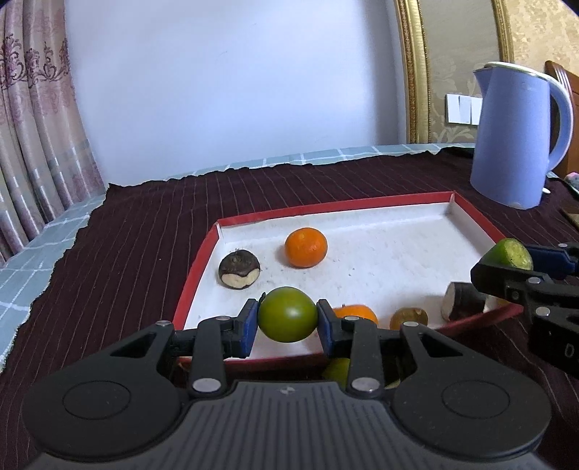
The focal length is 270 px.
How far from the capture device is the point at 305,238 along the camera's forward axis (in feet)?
0.89

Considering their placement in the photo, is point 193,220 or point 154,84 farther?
point 154,84

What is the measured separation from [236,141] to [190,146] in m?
0.17

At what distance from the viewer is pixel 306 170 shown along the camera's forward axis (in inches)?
20.48

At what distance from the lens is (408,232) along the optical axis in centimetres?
30.3

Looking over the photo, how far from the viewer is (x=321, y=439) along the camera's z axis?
4.4 cm

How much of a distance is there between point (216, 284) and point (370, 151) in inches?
19.67

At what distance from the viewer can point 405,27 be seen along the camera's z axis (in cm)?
51.3

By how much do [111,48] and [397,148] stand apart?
1061mm

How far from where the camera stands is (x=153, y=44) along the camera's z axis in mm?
668

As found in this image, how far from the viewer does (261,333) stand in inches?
8.49

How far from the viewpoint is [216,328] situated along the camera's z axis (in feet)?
0.30

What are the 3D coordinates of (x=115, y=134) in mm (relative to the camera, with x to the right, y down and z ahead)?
(-685, -425, 862)

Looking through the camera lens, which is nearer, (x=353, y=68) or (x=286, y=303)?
(x=286, y=303)

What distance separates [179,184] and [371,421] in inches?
23.83

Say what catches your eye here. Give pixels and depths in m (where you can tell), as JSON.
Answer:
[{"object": "blue electric kettle", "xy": [521, 137]}, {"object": "yellowish fruit", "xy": [409, 318]}, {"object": "whole green fruit", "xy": [288, 315], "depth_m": 0.128}, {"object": "red-rimmed white tray", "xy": [384, 250], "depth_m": 0.284}]

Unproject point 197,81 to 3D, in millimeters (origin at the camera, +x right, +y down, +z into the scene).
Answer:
(-301, -533, 755)

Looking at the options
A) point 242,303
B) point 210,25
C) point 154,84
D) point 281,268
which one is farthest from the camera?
point 154,84
